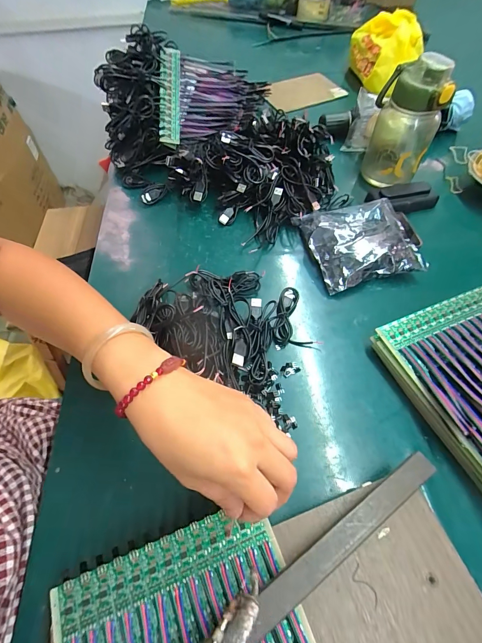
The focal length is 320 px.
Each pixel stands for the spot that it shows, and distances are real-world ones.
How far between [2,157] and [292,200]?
1133 mm

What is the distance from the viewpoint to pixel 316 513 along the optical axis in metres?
0.268

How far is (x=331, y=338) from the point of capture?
39.2 centimetres

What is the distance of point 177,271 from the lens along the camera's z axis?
17.12 inches

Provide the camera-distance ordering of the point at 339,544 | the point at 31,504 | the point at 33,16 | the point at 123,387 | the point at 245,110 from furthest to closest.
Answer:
the point at 33,16 > the point at 245,110 > the point at 31,504 > the point at 339,544 > the point at 123,387

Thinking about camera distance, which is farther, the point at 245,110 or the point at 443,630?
the point at 245,110

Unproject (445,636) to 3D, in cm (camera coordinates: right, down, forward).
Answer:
(14.3, 22.0, 23.1)

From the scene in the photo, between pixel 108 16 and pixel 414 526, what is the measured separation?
1.235 m

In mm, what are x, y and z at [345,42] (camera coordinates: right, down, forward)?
(270, -721, 817)

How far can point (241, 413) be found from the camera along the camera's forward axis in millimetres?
228

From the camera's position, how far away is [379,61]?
633 mm

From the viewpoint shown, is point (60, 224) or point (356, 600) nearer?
point (356, 600)

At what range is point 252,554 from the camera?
249mm

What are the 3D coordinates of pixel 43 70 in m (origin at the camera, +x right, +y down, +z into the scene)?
(-0.688, -0.872, 1.068)

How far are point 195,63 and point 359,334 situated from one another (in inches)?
21.24

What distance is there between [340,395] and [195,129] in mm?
481

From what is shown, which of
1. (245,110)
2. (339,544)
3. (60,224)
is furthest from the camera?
(60,224)

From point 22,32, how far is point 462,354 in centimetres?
146.3

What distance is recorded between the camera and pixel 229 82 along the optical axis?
556 millimetres

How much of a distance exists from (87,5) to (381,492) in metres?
1.211

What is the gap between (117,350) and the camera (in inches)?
9.22

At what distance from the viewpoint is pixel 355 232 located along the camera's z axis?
43.5 centimetres

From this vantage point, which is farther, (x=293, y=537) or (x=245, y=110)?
(x=245, y=110)
